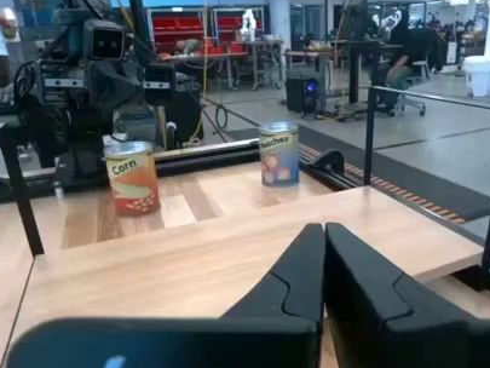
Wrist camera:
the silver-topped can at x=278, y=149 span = 0.111 m.
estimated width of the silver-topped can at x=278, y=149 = 0.065 m.
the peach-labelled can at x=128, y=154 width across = 0.063 m.
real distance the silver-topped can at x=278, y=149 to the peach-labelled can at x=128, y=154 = 0.241 m.
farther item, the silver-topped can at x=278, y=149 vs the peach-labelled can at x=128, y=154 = The silver-topped can.
